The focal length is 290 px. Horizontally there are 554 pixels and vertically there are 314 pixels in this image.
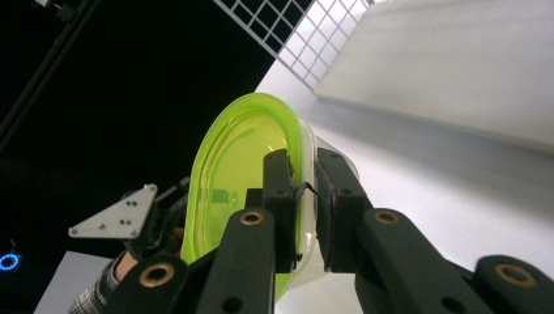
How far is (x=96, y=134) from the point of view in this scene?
1058 millimetres

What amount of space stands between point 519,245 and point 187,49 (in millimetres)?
1139

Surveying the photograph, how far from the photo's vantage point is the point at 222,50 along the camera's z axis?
1.15 m

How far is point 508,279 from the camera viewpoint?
0.181ft

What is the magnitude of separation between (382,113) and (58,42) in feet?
3.52

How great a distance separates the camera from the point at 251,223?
7.5cm

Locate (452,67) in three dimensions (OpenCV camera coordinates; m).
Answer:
(0.160, -0.081, 0.255)

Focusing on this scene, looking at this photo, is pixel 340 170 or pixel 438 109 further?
pixel 438 109

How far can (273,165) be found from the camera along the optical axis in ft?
0.37

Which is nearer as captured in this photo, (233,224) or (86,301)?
(233,224)

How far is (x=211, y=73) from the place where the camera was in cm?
116.1

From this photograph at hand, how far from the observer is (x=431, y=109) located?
251 mm

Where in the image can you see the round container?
(233, 177)

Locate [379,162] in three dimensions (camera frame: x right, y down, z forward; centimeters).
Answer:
(10.3, 0.6, 28.2)

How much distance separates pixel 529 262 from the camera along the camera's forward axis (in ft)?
0.56

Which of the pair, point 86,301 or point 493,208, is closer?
point 493,208

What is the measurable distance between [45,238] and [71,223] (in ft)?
0.34

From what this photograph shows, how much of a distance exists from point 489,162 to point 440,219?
5.5 centimetres
